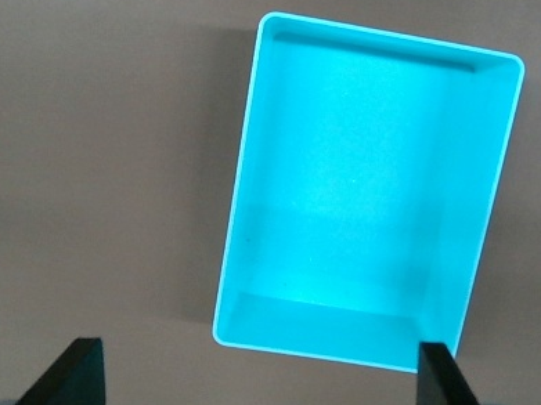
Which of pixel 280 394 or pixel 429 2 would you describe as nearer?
pixel 429 2

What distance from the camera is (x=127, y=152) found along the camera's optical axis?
1.935ft

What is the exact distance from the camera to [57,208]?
609 mm

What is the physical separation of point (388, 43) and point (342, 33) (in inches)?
1.84

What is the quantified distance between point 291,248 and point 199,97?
0.636ft

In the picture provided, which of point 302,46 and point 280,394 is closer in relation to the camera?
point 302,46

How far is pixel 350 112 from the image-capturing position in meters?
0.56

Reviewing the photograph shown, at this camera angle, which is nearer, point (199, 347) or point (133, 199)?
point (133, 199)

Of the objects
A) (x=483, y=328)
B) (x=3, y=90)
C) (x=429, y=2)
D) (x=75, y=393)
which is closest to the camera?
(x=75, y=393)

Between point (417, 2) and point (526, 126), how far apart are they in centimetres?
18.1

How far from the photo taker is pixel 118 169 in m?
0.59

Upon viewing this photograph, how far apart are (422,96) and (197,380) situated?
42.0cm

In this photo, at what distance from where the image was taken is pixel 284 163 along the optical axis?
1.909 ft

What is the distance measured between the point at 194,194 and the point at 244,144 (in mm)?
152

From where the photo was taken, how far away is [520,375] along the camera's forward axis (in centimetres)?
63.6

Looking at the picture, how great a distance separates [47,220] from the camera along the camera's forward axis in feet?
2.01

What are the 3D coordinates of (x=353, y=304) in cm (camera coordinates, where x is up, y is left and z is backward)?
(-11.6, -9.5, -61.9)

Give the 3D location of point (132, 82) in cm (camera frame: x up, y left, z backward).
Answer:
(12.9, 14.7, -57.0)

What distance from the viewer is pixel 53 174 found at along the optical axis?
60.0 cm

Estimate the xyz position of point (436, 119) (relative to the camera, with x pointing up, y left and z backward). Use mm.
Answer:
(89, -179, -563)

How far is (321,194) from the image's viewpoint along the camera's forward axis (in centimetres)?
58.9

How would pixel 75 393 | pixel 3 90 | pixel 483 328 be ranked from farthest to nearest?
pixel 483 328, pixel 3 90, pixel 75 393

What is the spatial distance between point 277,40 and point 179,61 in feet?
0.35
